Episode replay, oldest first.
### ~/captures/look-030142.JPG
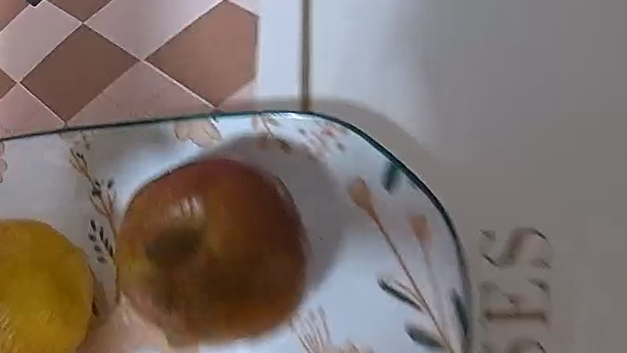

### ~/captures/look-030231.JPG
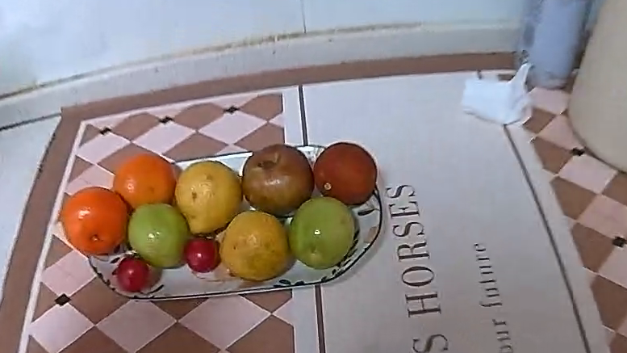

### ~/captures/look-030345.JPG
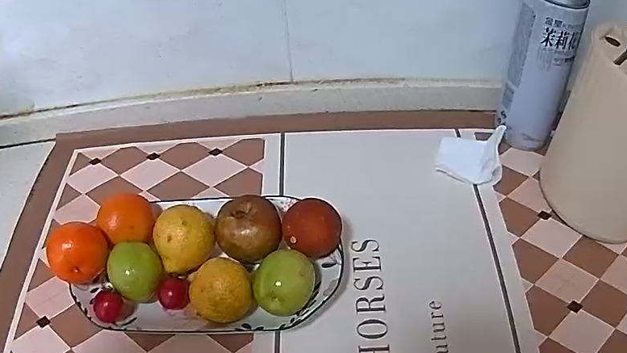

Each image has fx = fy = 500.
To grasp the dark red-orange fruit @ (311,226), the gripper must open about 2.2 inches.
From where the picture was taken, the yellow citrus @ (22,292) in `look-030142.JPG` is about 6.5 inches away.
